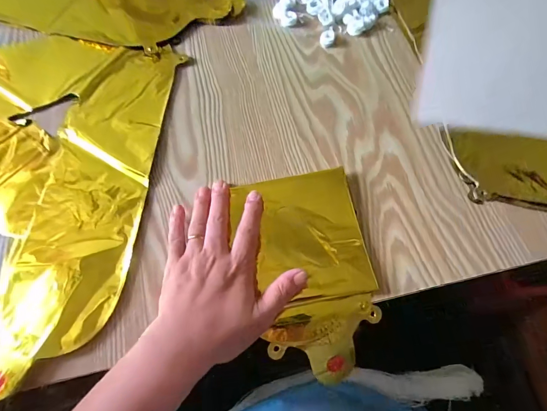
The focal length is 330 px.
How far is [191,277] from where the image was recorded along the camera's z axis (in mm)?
271

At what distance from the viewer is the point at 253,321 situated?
0.854 ft

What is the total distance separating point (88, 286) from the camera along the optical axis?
297mm

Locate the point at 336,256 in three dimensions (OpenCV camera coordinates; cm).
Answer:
(5.9, 4.7, 30.6)

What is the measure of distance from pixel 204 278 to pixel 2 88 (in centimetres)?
35.3

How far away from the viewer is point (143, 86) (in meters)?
0.39

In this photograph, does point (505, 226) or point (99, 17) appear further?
point (99, 17)

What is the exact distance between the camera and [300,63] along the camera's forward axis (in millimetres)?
409

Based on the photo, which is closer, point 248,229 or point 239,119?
point 248,229

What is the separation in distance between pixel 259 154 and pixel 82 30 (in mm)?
295

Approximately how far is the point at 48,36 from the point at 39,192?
0.23m

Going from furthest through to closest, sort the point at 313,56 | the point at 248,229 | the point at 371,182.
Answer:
the point at 313,56, the point at 371,182, the point at 248,229

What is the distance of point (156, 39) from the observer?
40.7cm

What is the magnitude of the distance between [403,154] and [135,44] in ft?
1.15

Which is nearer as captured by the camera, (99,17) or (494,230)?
(494,230)

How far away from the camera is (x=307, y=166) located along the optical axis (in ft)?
1.15

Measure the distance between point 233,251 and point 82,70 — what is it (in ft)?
1.00

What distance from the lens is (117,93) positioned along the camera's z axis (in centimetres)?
38.2

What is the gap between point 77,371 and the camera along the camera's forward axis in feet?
0.90

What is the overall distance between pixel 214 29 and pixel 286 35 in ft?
0.31

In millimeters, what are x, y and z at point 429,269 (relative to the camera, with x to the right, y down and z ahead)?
(147, 60, 307)

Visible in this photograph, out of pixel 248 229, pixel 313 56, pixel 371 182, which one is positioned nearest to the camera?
pixel 248 229

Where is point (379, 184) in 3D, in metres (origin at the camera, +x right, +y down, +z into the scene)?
(0.111, -0.022, 0.342)
